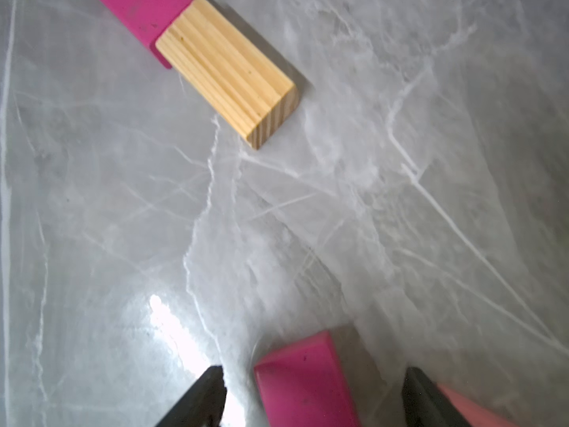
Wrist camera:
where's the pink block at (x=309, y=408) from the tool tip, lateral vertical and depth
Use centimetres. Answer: 0.2 to the left, 0.5 down and 0.5 back
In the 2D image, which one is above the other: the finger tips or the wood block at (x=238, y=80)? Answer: the wood block at (x=238, y=80)
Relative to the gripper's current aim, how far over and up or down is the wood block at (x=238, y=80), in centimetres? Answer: 3.2 to the left and 9.0 up
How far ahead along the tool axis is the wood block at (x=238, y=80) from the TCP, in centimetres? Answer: 6.1
